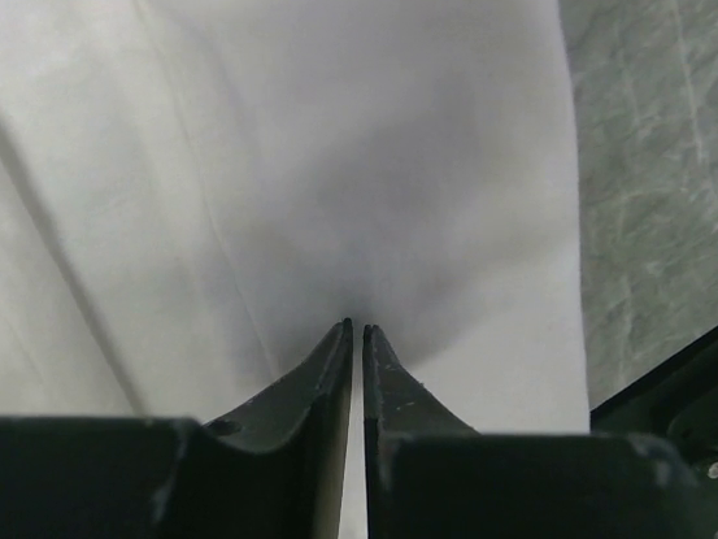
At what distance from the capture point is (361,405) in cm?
8.7

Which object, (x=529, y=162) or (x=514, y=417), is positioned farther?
(x=514, y=417)

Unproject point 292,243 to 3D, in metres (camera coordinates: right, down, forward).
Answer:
(-0.018, -0.007, 0.140)

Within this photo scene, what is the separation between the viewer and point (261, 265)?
0.14 metres

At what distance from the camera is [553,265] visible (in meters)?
0.17

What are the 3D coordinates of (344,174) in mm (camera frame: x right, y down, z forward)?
(-4, -26, 138)

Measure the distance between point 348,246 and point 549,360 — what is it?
0.09 m

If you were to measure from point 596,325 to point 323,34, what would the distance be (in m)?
0.14

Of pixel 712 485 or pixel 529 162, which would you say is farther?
pixel 712 485

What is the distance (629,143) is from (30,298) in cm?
18.2

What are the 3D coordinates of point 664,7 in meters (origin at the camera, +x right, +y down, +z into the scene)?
(0.095, -0.081, 0.153)

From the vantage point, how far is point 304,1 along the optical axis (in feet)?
0.40

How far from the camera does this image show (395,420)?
8.0cm

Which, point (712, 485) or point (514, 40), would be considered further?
point (712, 485)

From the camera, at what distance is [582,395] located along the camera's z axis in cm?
19.0

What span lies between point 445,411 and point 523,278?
94mm

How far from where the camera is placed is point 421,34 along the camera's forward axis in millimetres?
132

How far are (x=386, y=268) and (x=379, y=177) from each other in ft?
0.09

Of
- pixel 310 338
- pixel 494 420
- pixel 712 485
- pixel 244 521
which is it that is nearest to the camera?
pixel 244 521

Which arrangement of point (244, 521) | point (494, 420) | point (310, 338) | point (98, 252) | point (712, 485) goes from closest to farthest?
point (244, 521) < point (98, 252) < point (310, 338) < point (494, 420) < point (712, 485)

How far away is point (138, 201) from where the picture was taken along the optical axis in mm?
126

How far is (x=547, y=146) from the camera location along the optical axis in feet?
0.51

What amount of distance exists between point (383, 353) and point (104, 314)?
73 mm
